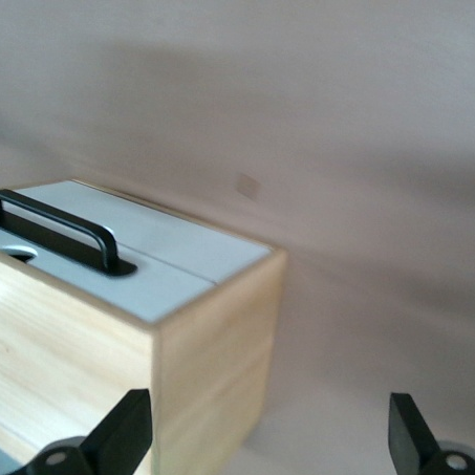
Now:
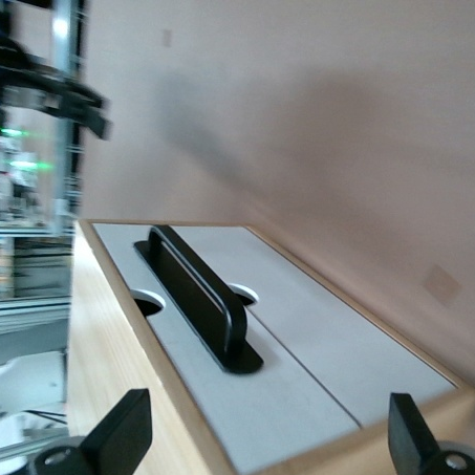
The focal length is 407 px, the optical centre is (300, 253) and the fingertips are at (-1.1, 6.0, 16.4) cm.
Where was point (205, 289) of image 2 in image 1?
[72, 229]
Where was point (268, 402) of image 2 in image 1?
[151, 286]
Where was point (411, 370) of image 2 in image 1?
[241, 248]
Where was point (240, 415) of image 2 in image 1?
[135, 297]
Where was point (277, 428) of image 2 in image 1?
[163, 297]
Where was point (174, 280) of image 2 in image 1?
[32, 233]
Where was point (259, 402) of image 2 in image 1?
[144, 288]
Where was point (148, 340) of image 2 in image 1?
[39, 275]
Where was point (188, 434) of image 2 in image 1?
[105, 314]
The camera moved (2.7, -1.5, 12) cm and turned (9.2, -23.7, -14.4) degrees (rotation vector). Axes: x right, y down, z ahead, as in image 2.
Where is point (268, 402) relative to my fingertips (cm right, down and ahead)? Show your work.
Match in image 1: (151, 286)
Lens distortion: small
With the camera's turn undone = (151, 286) rotated by (-9.2, 23.7, 14.4) degrees = (312, 333)
Disparity in y = 333 − 402 = -69 px
Pixels from centre = 333 − 253 = 80 px
Depth = (focal length × move down − pixels from centre × move ahead) / disparity = (407 × (-1.5) − 80 × 12) / (-69) = (-610.5 − 960) / (-69) = -1570.5 / (-69) = 22.8 cm
Right of the camera = (x − centre x) × depth / focal length = (268 − 300) × 22.8 / 407 = -1.8 cm
Down from the camera = (y − centre y) × depth / focal length = (402 − 253) × 22.8 / 407 = 8.3 cm
Offset = (right, down, depth) − fingertips = (-1.8, 8.3, 22.8) − (-1.1, 6.0, 16.4) = (-0.7, 2.3, 6.4) cm
Between the fingers? no
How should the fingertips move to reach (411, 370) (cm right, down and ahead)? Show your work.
Match in image 1: (241, 248)
Lens distortion: small
With the camera's turn undone = (241, 248) rotated by (-9.2, 23.7, 14.4) degrees = (406, 322)
Disparity in y = 322 − 370 = -48 px
Pixels from centre = 322 − 253 = 69 px
Depth = (focal length × move down − pixels from centre × move ahead) / disparity = (407 × (-1.5) − 69 × 12) / (-48) = (-610.5 − 828) / (-48) = -1438.5 / (-48) = 30.0 cm
Right of the camera = (x − centre x) × depth / focal length = (411 − 300) × 30.0 / 407 = 8.2 cm
Down from the camera = (y − centre y) × depth / focal length = (370 − 253) × 30.0 / 407 = 8.6 cm
Offset = (right, down, depth) − fingertips = (8.2, 8.6, 30.0) − (-1.1, 6.0, 16.4) = (9.3, 2.6, 13.6) cm
Between the fingers? no
